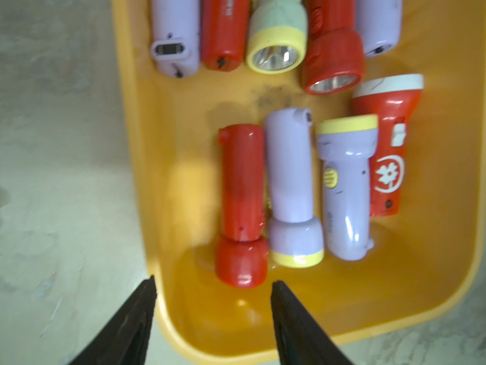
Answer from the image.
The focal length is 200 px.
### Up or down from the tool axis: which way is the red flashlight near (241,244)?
Down

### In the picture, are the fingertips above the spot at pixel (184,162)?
No

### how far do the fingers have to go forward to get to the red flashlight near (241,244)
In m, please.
Roughly 0.064 m

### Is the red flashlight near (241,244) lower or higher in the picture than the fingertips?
Higher

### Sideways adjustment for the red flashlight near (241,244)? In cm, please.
Right 2.1 cm

